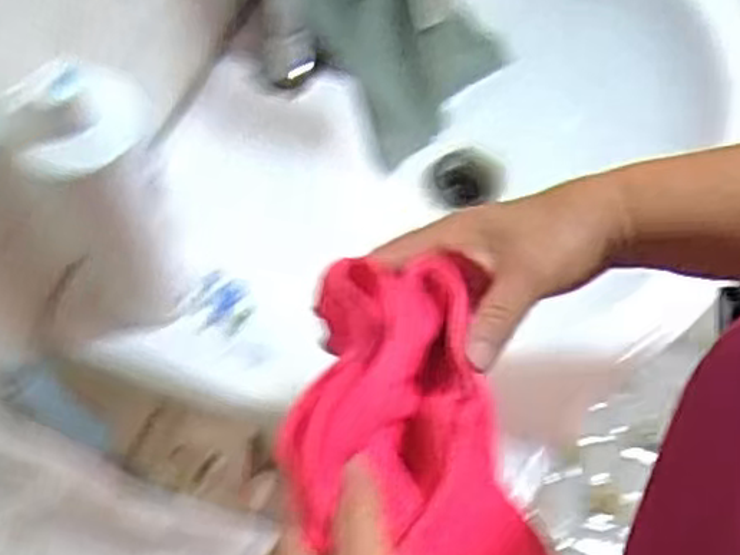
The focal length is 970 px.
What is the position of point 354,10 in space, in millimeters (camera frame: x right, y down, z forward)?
(-11, -197, 730)

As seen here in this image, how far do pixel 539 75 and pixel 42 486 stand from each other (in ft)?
2.170

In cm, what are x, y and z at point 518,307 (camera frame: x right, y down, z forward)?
(6.8, 1.4, 43.9)

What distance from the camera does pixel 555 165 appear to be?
0.952 m

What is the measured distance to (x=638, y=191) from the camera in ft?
1.519

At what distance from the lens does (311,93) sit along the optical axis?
752mm

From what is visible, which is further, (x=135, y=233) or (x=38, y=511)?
(x=135, y=233)

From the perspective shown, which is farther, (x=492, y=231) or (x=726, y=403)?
(x=492, y=231)

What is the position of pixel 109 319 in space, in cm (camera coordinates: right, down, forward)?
(-17.2, 2.8, 64.9)

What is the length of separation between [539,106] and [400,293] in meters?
0.490

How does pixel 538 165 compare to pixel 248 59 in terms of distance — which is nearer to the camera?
pixel 248 59

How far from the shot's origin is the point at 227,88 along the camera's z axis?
2.490 ft

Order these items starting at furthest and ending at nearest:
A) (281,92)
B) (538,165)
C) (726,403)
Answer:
(538,165), (281,92), (726,403)

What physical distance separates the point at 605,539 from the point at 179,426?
75.0 cm

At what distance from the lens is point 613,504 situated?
4.480 feet

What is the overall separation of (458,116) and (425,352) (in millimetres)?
491

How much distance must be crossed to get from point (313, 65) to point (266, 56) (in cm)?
3.6

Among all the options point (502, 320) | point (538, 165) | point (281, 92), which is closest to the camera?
point (502, 320)

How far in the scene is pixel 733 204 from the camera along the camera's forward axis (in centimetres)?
45.1

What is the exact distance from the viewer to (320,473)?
42.9 cm

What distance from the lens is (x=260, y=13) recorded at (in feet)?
2.326

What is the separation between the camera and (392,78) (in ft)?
2.541

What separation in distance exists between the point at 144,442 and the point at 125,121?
41.3 cm
